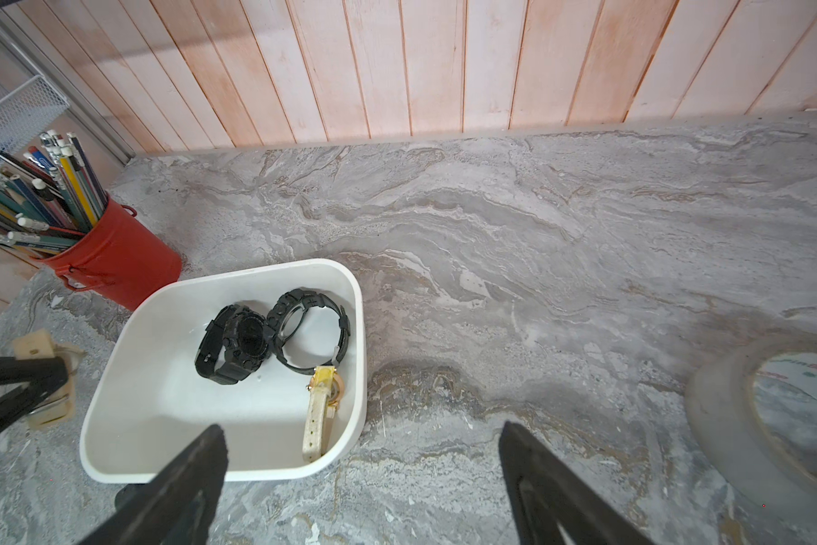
Which way is the white storage box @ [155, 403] from the gripper, left or right? -> left
What forward advance puts the fingertips level with the white storage box (cm)? Number only. -> 16.2
